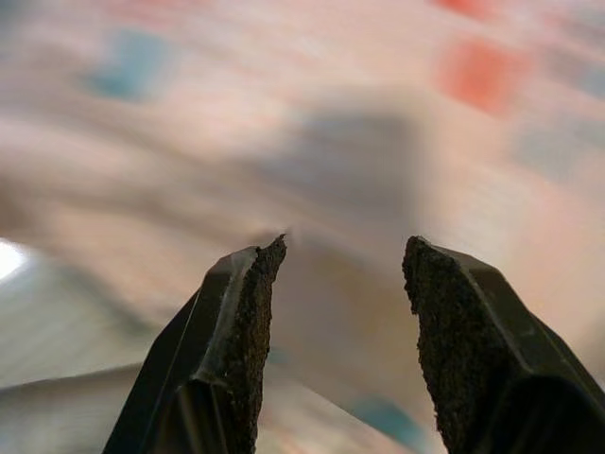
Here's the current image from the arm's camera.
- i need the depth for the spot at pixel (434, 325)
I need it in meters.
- Approx. 0.087 meters.
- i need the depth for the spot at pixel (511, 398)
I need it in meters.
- Approx. 0.060 meters.
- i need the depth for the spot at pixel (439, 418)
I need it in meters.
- Approx. 0.081 meters.
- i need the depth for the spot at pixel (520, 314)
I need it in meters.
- Approx. 0.066 meters.
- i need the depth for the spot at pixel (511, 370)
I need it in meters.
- Approx. 0.060 meters.
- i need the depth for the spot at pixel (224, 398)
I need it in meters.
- Approx. 0.063 meters.
